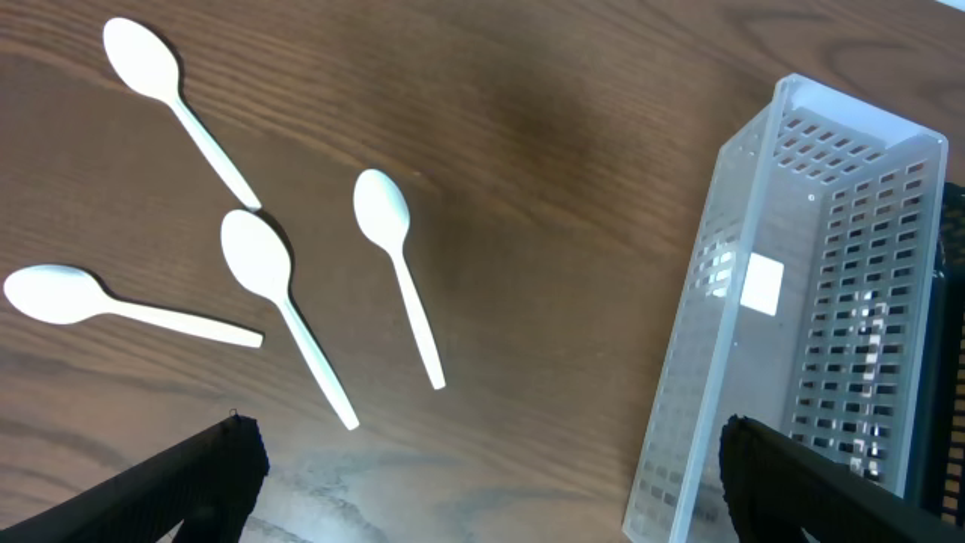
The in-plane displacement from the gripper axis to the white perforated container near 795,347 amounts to 24.7 centimetres to the right and 15.3 centimetres down.
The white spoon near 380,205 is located 28.7 centimetres from the end effector's fingertips.
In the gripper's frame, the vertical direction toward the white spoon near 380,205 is down.
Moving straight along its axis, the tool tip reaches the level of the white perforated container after 25.2 centimetres.
